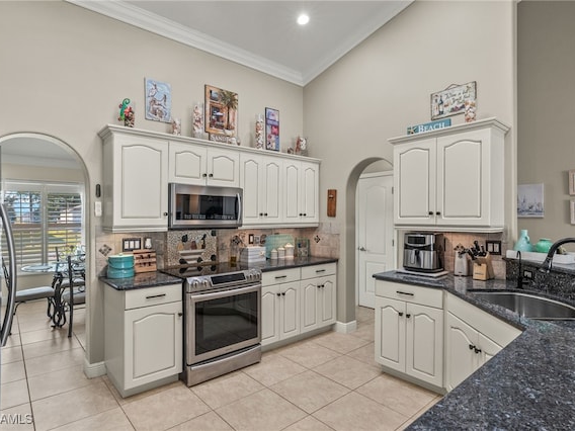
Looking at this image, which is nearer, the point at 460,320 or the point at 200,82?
the point at 460,320

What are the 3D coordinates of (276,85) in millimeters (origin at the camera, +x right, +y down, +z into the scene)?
(-149, -1813, 4515)

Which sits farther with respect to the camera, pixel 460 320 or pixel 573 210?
pixel 573 210

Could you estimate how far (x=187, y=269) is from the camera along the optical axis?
3366 mm

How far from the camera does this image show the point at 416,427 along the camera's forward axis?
2.65 feet

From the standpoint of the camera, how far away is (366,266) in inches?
209

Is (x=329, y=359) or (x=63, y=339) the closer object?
(x=329, y=359)

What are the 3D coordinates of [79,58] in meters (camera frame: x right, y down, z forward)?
(-1.92, -1.45, 2.98)

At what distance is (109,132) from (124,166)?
33cm

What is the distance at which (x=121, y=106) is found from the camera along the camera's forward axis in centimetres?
310

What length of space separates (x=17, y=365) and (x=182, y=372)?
185 centimetres

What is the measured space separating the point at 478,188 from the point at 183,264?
9.78 feet

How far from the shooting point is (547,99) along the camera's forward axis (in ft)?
11.2

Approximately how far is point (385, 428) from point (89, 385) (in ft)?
8.28

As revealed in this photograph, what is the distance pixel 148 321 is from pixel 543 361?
2.64 m

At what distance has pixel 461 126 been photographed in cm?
275

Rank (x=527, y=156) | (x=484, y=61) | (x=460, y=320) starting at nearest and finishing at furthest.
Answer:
(x=460, y=320) < (x=484, y=61) < (x=527, y=156)

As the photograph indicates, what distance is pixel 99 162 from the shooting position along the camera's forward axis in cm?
309

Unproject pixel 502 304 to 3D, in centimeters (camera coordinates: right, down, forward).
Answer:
(163, 67, 247)

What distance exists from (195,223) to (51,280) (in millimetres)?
4833

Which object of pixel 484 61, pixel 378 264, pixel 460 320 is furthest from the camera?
pixel 378 264

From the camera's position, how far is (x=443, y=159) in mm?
2895

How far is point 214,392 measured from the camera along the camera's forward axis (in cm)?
280
